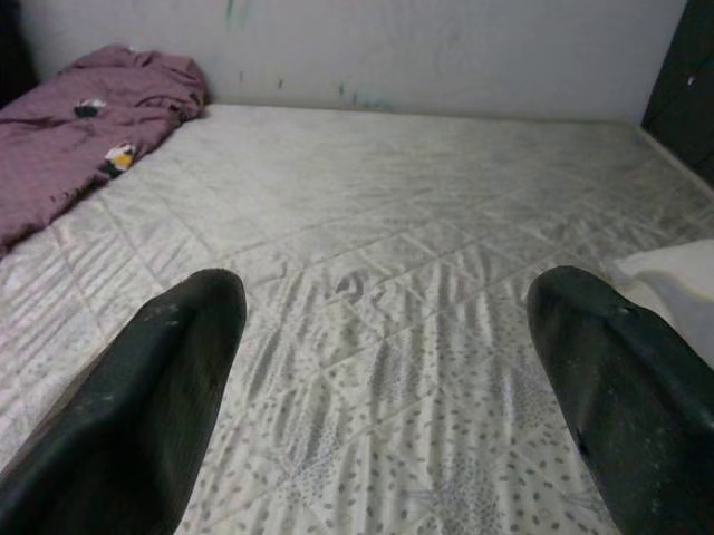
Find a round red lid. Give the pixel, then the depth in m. Round red lid not visible.
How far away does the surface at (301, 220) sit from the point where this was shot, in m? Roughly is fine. 0.80
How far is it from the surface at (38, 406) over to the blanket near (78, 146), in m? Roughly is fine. 0.73
